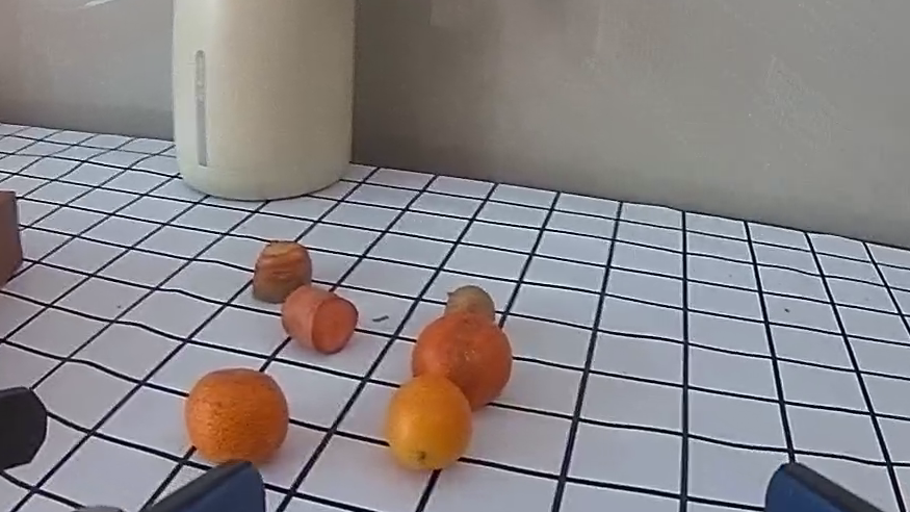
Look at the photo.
> In standard image coordinates, is the x value of the cream thermos jug seen at (x=262, y=8) greater than half the image width?
No
> If this photo were flipped upside down, would the small smooth orange seen at (x=430, y=416) appear above the cream thermos jug seen at (x=262, y=8)?
Yes
> Does hugging the left side of the frame give more or less clearance from the cream thermos jug seen at (x=262, y=8) than hugging the right side?
Less
> Does reaching the cream thermos jug seen at (x=262, y=8) with the camera take a longer move than reaching the small smooth orange seen at (x=430, y=416)?
Yes
> Of the cream thermos jug seen at (x=262, y=8) and the small smooth orange seen at (x=430, y=416), is the cream thermos jug seen at (x=262, y=8) the one that isn't nearer the camera?
Yes
